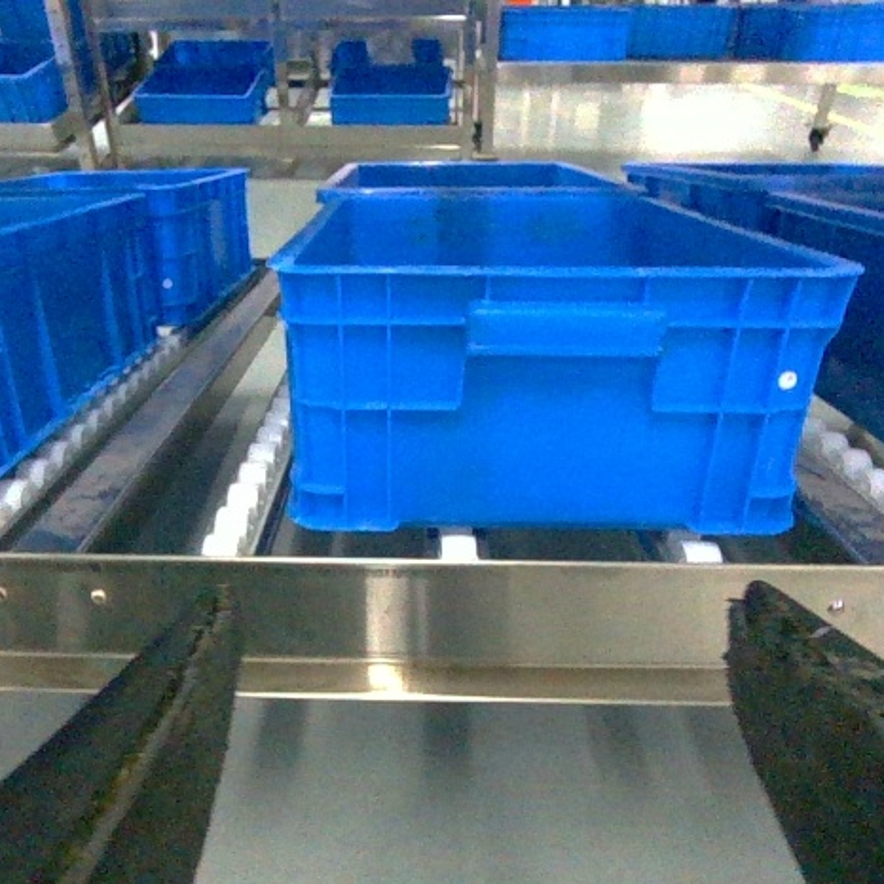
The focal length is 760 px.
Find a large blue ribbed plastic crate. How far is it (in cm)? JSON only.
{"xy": [554, 359], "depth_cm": 41.8}
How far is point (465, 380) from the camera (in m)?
0.424
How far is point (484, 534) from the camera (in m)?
0.476
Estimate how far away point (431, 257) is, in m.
0.824
